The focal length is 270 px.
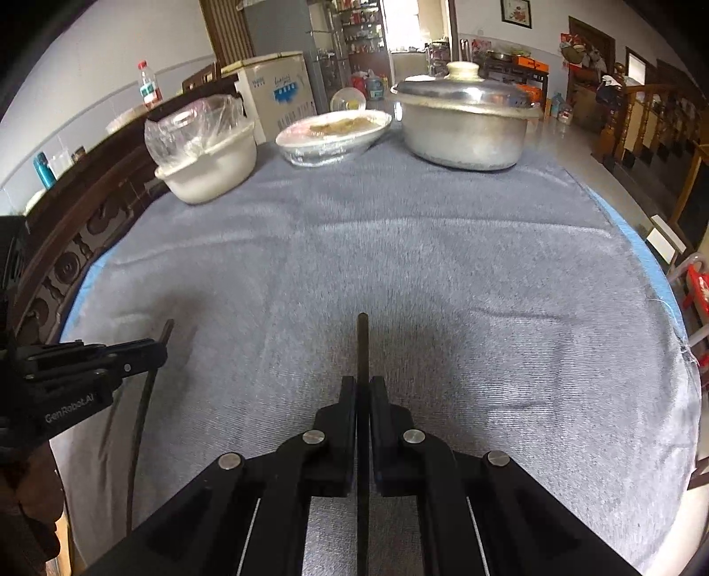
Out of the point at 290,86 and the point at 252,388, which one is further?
the point at 290,86

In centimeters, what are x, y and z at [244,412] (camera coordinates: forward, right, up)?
(15.8, -7.5, -6.5)

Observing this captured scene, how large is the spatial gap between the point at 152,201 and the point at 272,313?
0.513 m

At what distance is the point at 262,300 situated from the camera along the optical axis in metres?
0.210

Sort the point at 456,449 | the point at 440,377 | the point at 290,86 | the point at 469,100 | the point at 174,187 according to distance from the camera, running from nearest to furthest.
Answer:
the point at 456,449 → the point at 440,377 → the point at 469,100 → the point at 174,187 → the point at 290,86

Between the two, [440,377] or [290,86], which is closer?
[440,377]

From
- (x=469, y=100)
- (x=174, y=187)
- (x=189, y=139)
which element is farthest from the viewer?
(x=174, y=187)

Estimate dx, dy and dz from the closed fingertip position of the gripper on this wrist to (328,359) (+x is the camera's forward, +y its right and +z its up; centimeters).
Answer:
(4.5, -2.1, 0.6)

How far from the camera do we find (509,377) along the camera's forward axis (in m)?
0.148

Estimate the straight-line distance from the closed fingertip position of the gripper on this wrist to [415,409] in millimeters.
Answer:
41

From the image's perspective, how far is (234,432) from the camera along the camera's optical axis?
0.494 ft

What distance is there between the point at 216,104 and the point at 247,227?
0.695 ft

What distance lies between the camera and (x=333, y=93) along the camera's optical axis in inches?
86.10

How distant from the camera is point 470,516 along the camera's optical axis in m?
0.045

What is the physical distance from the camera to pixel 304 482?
6.3 cm

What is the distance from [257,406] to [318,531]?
0.087m

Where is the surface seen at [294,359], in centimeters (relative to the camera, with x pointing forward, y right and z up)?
(17.7, -4.3, -3.1)

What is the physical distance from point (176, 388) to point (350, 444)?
17.2 cm

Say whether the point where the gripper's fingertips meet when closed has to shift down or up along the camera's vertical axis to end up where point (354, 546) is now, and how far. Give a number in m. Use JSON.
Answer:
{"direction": "down", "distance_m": 0.088}

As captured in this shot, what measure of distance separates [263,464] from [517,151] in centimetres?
39.9

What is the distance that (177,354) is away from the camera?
0.629 feet

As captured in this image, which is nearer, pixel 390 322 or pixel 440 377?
pixel 440 377

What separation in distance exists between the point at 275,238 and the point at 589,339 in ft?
0.960

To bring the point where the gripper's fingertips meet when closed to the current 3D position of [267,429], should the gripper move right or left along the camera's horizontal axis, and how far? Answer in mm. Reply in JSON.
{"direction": "left", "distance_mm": 57}

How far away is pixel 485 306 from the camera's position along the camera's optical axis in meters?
0.179

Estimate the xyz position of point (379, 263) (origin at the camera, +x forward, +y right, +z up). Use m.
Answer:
(0.216, 0.017, 0.039)

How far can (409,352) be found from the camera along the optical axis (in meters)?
0.168
